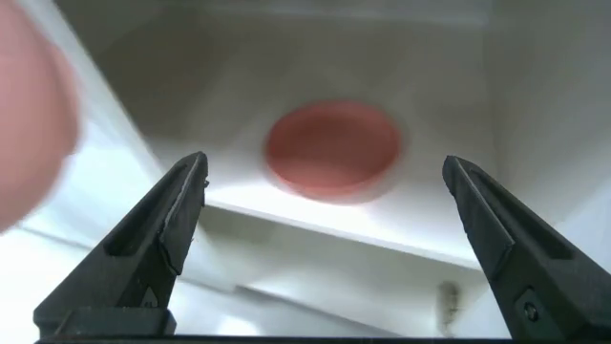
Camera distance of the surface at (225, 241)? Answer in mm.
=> 674mm or so.
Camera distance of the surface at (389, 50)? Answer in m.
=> The camera is 0.600m from the surface at (389, 50).
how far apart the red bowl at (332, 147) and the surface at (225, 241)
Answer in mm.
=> Close to 383mm.
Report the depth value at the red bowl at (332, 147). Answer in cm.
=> Around 40.4cm.
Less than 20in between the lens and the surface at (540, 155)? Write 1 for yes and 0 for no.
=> 1
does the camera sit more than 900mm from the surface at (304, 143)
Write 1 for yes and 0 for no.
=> 0
